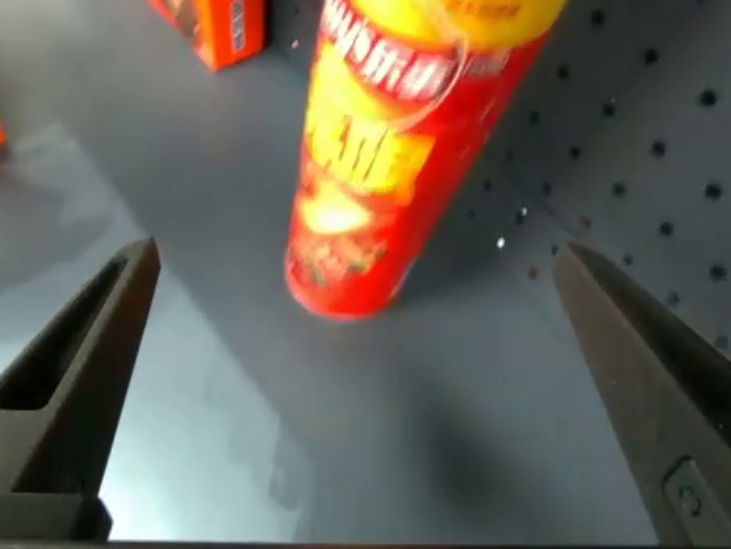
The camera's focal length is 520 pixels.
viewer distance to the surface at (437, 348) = 11 in
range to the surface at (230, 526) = 9 in
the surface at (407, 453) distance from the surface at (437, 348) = 2 in
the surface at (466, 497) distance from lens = 10 in
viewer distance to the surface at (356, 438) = 10 in
